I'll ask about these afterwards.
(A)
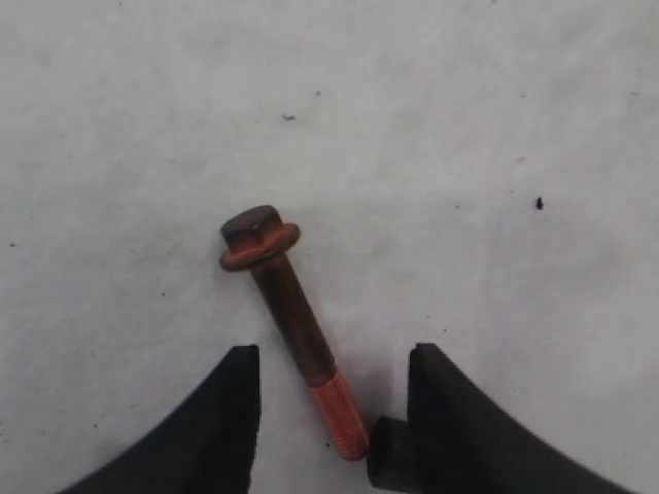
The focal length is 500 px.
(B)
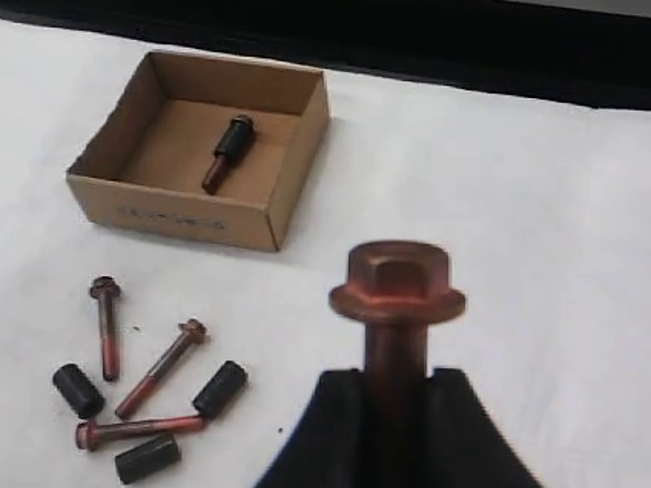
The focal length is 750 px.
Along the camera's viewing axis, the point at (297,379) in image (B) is 48.9cm out.
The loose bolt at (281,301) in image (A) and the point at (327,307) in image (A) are 1.7cm apart.
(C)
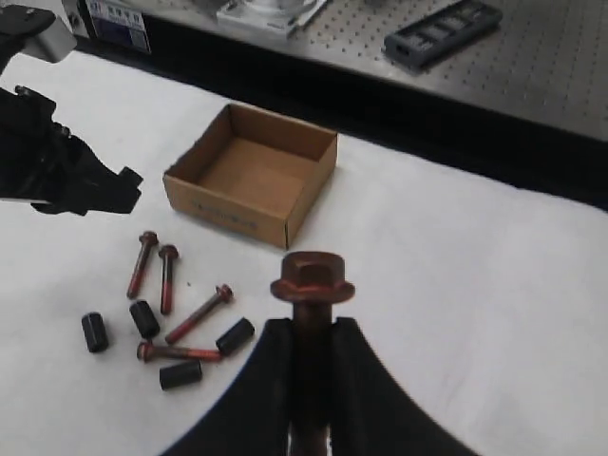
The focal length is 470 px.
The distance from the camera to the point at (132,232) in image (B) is 57.0cm.
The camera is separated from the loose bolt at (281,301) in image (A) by 12.2cm.
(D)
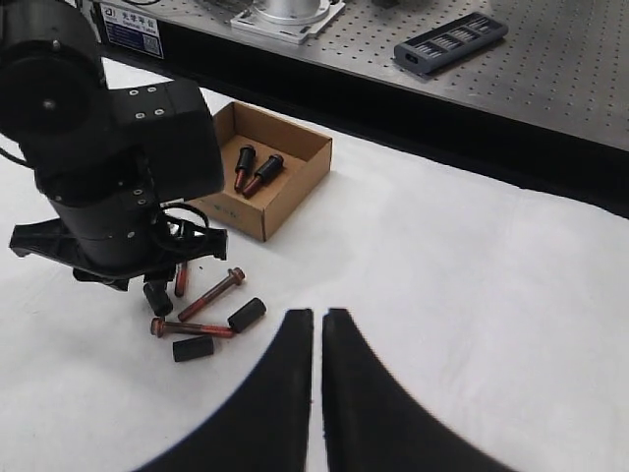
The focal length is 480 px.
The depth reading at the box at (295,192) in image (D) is 53.6cm.
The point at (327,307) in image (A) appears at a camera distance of 13.4cm.
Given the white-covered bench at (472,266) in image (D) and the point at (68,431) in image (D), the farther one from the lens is the white-covered bench at (472,266) in image (D).
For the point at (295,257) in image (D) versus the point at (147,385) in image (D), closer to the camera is the point at (147,385) in image (D).
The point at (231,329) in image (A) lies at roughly 13.1cm from the camera.
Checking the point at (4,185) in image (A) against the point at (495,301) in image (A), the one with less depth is the point at (4,185) in image (A).
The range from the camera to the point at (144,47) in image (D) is 81.9cm.
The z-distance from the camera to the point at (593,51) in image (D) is 72.2cm.
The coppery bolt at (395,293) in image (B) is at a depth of 10.4cm.
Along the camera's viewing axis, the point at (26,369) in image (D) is 41.7cm out.
